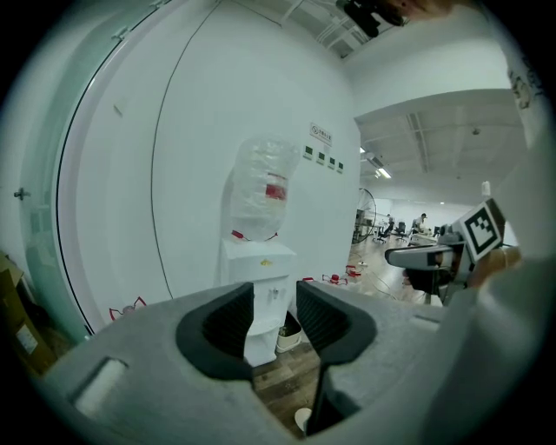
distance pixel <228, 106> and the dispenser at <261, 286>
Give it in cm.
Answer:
approximately 94.1 cm
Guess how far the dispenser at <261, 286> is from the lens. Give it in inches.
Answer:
approximately 21.2 in
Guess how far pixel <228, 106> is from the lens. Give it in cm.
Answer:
approximately 56.3 cm
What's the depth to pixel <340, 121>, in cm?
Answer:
approximately 103.1 cm
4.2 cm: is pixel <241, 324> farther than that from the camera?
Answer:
yes
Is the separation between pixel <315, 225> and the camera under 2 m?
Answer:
yes
